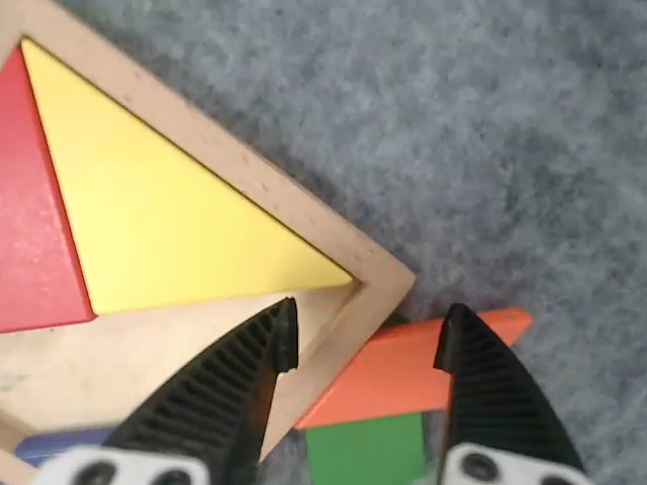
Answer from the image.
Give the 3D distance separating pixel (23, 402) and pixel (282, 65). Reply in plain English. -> The real-world distance between pixel (23, 402) and pixel (282, 65) is approximately 4.8 inches.
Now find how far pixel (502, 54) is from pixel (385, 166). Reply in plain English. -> The distance from pixel (385, 166) to pixel (502, 54) is 1.6 inches.
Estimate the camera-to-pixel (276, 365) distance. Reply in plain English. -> In camera coordinates, pixel (276, 365) has a depth of 4.3 inches.
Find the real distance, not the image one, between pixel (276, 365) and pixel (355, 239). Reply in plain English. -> As the crow flies, pixel (276, 365) to pixel (355, 239) is 1.5 inches.
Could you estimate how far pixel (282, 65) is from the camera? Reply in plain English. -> The camera is separated from pixel (282, 65) by 4.6 inches.
